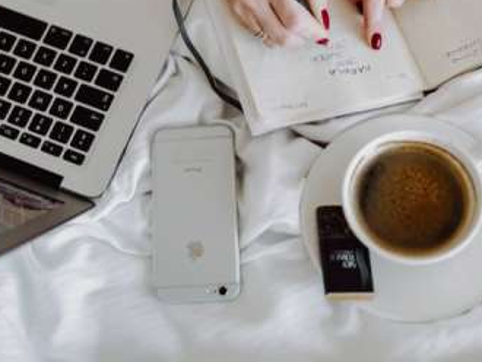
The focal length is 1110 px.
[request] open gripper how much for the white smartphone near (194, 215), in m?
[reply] 0.066 meters.
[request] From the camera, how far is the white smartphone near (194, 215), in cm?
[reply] 88.5 centimeters.
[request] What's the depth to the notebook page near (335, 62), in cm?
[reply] 88.8 centimeters.
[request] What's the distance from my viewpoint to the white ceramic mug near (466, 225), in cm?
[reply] 80.4 centimeters.
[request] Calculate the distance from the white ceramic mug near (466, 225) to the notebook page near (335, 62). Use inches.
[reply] 6.8 inches.
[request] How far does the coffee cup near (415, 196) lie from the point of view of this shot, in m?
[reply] 0.831 meters.
